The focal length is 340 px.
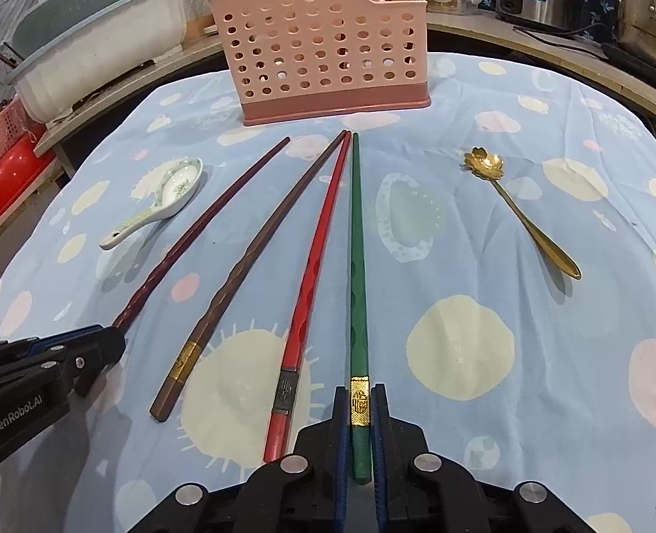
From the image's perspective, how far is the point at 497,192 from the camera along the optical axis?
0.185 metres

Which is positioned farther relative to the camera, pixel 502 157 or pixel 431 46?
pixel 431 46

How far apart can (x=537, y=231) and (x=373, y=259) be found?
9.1 cm

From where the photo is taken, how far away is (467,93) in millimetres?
299

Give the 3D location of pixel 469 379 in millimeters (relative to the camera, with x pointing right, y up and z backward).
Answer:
(55, -43, -119)

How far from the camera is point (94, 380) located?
0.147 m

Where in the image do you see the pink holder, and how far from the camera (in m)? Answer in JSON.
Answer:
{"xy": [329, 50], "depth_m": 0.254}

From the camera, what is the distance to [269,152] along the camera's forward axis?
0.256m

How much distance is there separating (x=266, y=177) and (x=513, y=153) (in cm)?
18.0

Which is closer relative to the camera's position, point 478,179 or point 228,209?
point 478,179

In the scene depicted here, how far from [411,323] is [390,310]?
0.036 feet

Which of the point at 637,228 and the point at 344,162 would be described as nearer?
the point at 637,228

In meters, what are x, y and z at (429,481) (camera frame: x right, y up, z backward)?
(0.021, -0.046, -0.060)

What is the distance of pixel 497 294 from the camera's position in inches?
5.55

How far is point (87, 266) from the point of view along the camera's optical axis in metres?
0.218

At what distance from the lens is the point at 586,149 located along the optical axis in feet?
0.689

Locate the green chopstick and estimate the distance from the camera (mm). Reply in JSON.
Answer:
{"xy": [358, 275], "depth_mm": 160}

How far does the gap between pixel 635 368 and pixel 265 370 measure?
168 mm

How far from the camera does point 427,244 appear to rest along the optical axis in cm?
16.8
